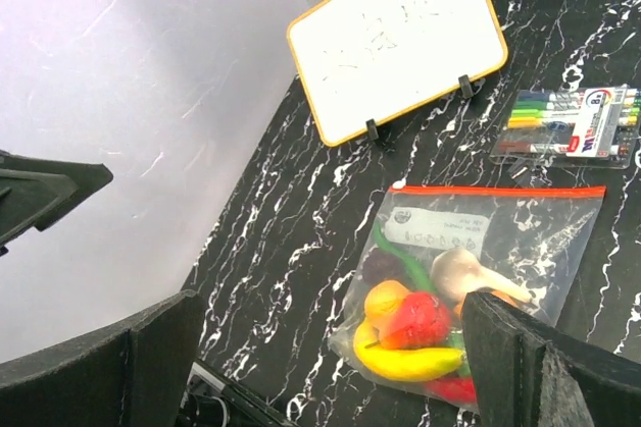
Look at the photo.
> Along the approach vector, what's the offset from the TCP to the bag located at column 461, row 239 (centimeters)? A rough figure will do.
Roughly 26 centimeters.
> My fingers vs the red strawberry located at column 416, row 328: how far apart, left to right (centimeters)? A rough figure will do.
Right by 7 centimeters.
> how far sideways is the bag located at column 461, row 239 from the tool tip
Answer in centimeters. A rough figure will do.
Right by 14 centimeters.
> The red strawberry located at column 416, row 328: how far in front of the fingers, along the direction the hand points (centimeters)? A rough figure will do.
Roughly 14 centimeters.
